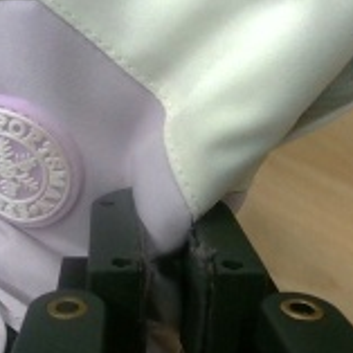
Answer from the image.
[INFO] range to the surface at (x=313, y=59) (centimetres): 7.9
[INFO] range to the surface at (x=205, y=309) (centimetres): 7.6
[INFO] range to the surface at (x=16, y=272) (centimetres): 10.0
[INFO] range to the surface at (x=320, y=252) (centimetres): 23.1
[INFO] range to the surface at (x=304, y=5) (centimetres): 7.6
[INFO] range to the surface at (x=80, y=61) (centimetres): 8.1
